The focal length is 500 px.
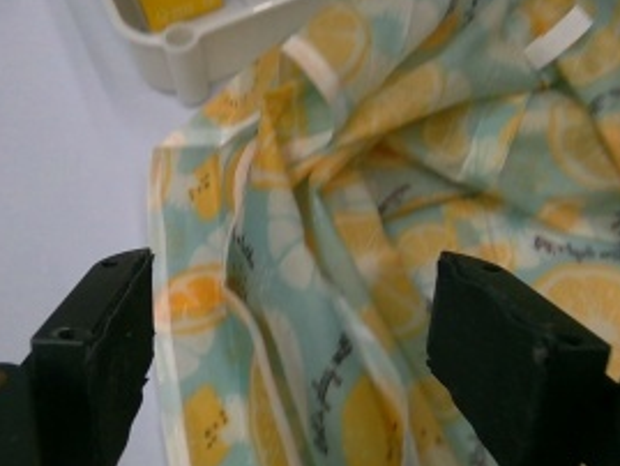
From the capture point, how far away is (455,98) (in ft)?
0.636

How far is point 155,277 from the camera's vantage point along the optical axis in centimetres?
19.5

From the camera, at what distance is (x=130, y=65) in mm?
250

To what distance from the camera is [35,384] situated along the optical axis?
0.063 meters

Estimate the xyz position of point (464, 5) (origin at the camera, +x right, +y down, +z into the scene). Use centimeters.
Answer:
(5.5, -8.2, 19.1)

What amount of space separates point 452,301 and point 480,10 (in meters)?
0.149

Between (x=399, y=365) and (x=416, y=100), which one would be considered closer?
(x=399, y=365)

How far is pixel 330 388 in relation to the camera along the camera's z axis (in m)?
0.129

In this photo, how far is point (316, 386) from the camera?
13.2 cm

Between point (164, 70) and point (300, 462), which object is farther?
point (164, 70)

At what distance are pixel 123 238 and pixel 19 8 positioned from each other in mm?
172

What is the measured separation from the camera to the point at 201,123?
0.207m

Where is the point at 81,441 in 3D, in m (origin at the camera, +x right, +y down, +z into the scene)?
(-0.032, 0.029, 0.066)

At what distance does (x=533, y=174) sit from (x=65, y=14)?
0.252 metres

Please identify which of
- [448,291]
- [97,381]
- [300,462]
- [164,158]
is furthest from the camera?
[164,158]

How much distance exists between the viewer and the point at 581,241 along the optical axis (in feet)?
0.691

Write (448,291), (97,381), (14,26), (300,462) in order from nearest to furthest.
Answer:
(97,381) < (448,291) < (300,462) < (14,26)

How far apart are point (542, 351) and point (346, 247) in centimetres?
8.9

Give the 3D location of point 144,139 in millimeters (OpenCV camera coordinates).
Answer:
(-78, -44, 228)

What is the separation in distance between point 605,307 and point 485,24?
11.5 cm

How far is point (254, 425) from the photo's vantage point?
167mm

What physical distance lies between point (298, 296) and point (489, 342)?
0.209ft

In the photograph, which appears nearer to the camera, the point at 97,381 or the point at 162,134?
the point at 97,381
